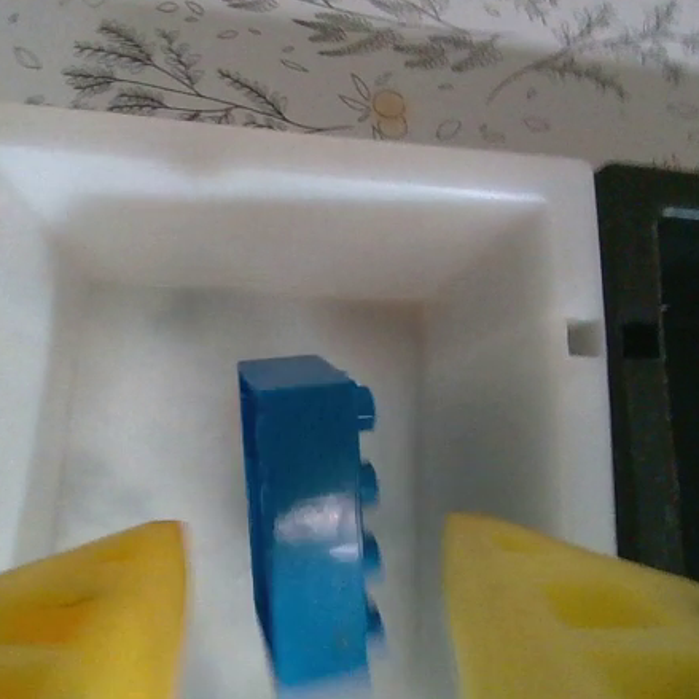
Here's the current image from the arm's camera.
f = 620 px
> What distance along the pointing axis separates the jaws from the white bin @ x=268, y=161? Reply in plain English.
Around 44 millimeters forward.
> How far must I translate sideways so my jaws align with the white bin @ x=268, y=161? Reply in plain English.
Estimate: 8 millimeters left.
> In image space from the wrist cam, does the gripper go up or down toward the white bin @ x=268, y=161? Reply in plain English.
Looks like up.
